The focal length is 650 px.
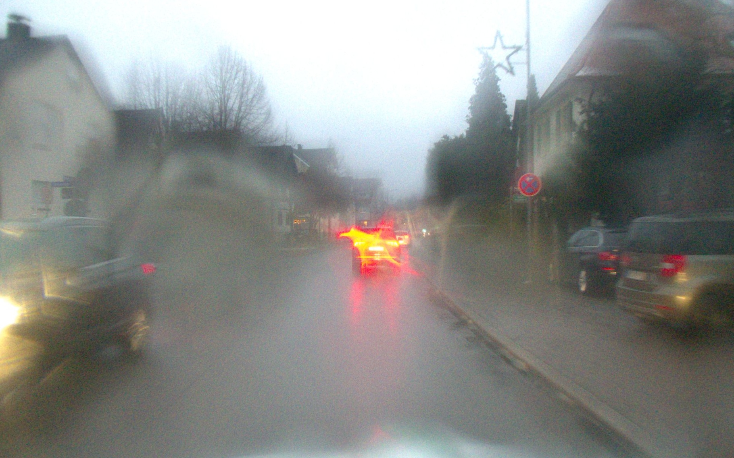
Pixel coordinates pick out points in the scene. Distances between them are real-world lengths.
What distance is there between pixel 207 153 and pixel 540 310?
20.5 m

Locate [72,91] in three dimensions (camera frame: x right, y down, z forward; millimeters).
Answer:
(-15255, -6776, 33716)

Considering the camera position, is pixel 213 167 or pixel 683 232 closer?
pixel 683 232

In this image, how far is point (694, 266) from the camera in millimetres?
8198

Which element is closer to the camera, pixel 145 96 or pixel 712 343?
pixel 712 343

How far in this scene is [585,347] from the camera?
27.6ft

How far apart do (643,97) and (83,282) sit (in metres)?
14.9

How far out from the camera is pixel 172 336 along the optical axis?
9.39 metres

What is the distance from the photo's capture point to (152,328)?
8413 millimetres

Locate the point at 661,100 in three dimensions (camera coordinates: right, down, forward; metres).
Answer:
(7.80, -3.23, 17.23)

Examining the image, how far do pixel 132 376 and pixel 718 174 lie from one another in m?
15.6

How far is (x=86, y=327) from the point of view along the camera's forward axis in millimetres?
6256

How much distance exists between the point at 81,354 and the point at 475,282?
1288 cm

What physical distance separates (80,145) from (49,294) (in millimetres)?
31977

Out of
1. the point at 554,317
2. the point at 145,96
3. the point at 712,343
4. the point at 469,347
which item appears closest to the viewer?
the point at 712,343

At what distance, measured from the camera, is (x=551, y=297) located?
543 inches

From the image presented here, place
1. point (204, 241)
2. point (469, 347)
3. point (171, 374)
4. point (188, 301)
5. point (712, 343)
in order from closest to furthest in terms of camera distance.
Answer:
point (171, 374), point (712, 343), point (469, 347), point (188, 301), point (204, 241)

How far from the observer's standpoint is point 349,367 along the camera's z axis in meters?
7.38

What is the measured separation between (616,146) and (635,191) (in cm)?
133

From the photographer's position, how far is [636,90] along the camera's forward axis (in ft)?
57.2

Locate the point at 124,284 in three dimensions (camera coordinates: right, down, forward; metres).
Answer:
(-2.69, 0.58, 7.23)

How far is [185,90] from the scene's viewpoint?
27697 mm

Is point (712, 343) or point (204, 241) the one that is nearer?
point (712, 343)
